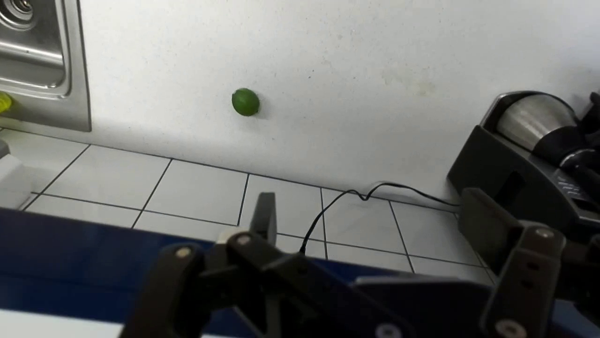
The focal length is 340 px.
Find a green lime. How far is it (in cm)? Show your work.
Location: (244, 99)
Endpoints: (239, 89), (251, 114)
Size in pixels = sqrt((251 - 239)**2 + (114 - 89)**2) = 28 px
Physical size ~ 6.3 cm
Distance from the camera = focal length * physical size / size in pixels = 340 * 6.3 / 28 = 76.5 cm
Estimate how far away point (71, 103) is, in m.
0.805
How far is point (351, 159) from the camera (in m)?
0.907
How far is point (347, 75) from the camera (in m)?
0.783
